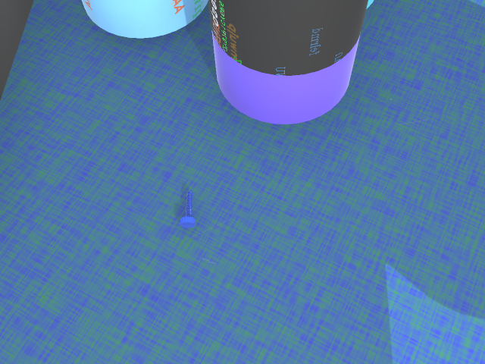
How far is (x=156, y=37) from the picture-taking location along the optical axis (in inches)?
12.49

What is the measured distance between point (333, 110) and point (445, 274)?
0.102m

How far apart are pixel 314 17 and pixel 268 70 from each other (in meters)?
0.038

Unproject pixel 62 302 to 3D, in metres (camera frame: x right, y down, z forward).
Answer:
(-0.082, 0.055, 0.242)

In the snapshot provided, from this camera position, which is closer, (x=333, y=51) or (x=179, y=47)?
(x=333, y=51)

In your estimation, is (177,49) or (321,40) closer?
(321,40)

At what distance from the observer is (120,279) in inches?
9.71

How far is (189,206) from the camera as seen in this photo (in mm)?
258

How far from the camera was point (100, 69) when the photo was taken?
12.08 inches

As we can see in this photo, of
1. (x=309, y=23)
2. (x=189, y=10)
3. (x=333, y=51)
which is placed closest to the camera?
(x=309, y=23)

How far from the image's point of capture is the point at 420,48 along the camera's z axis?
1.009 ft

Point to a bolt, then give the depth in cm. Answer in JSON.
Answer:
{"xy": [188, 218], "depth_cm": 25.2}

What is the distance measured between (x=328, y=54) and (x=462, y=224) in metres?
0.103

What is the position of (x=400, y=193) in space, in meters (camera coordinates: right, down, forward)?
(0.078, 0.006, 0.264)

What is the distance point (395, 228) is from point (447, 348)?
0.058m

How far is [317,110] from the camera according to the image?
0.280m

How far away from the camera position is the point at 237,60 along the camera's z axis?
253 millimetres

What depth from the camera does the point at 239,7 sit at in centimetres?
22.3
